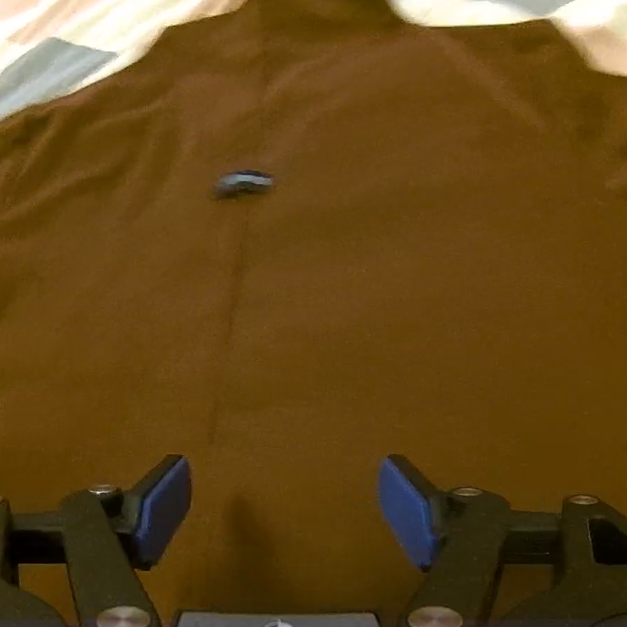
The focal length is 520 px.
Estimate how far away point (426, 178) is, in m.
0.246
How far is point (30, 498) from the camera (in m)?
0.228
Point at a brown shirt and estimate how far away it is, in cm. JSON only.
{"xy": [321, 292], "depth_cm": 23.4}
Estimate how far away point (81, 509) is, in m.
0.087
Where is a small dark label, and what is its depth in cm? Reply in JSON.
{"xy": [245, 184], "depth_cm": 27.3}
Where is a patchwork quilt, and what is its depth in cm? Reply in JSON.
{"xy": [18, 26], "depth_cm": 51.0}
